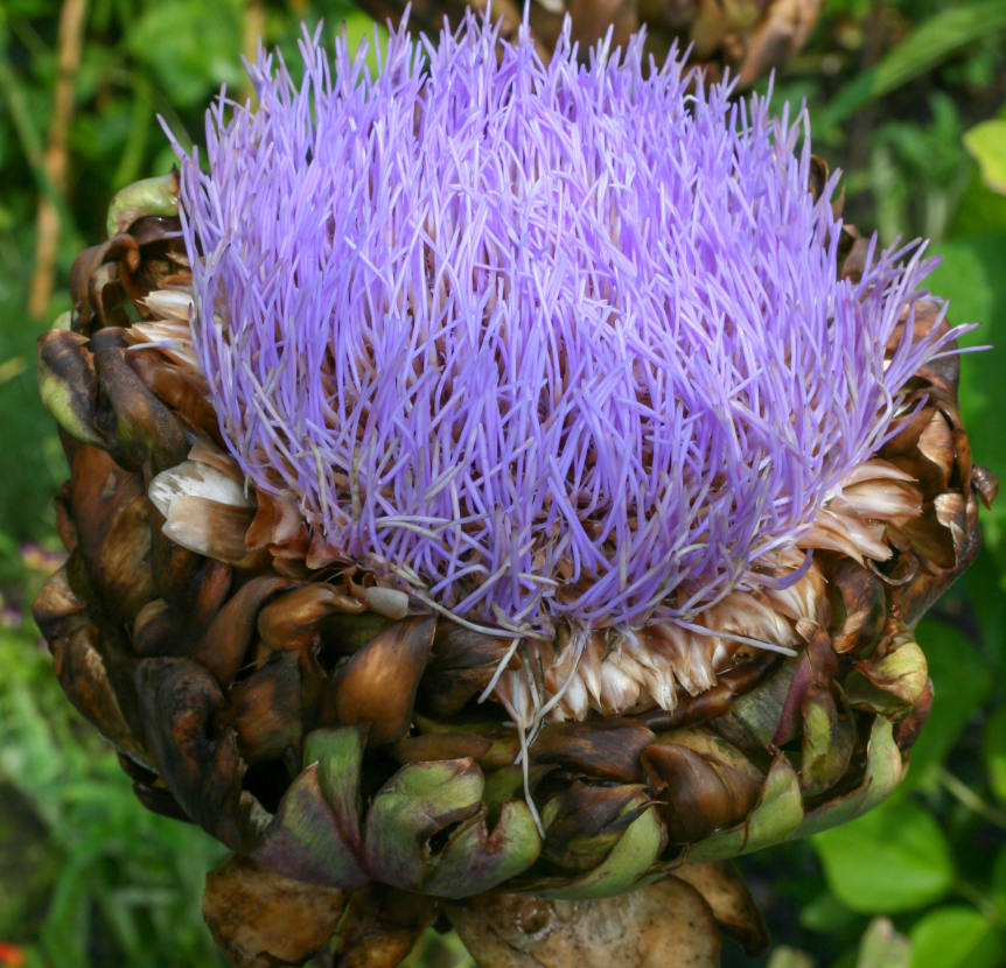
The estimated depth of the purple floret at (538, 324) from the camera is 18.3 cm.
The depth of the spot at pixel (896, 282) is 20.8 cm.
Relative to the camera, the spot at pixel (221, 596) sits at a depth of 18.9 cm.
The spot at pixel (581, 776) is at a depth of 18.4 cm.
The distance from the camera to the spot at pixel (526, 448) comes out to 18.1 cm.
